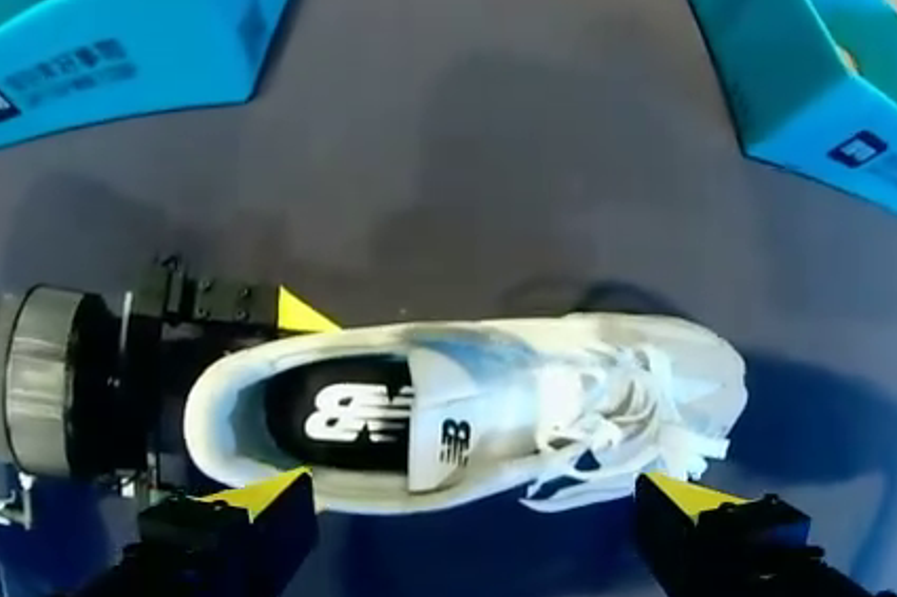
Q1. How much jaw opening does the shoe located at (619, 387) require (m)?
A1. 0.067 m

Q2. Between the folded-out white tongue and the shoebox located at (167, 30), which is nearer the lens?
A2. the folded-out white tongue

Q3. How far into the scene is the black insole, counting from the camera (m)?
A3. 0.201 m

